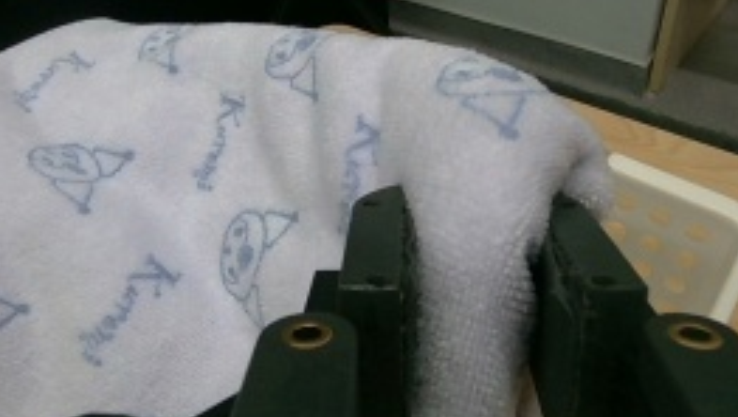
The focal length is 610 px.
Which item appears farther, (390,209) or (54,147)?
(54,147)

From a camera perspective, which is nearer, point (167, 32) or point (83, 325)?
point (83, 325)

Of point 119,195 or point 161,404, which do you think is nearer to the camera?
point 161,404

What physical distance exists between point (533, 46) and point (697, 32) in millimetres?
409

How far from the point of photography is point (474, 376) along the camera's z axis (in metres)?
0.085

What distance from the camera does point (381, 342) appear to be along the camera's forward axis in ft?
0.252

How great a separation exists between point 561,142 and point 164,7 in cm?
109.7

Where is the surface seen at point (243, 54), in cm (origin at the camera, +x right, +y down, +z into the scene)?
(-3.2, -4.0, 16.2)

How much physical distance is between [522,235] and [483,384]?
2.2 centimetres

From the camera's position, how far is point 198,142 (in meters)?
0.152

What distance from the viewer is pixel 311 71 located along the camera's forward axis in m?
0.142

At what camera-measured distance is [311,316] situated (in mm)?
75

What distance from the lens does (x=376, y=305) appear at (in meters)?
0.076

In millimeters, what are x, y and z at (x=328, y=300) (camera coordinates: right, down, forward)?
(-5, 13, 86)

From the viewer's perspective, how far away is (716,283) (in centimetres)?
22.8

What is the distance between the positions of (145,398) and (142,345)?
1.1 cm

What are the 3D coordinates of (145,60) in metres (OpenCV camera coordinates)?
(-0.062, -0.041, 0.174)

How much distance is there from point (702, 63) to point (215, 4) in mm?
1110

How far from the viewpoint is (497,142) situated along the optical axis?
0.093 meters

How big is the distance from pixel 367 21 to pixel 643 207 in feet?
4.156

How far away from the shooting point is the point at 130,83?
0.562ft

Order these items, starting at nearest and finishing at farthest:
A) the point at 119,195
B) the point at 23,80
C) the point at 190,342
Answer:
the point at 190,342, the point at 119,195, the point at 23,80

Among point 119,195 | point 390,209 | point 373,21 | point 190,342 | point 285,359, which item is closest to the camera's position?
point 285,359
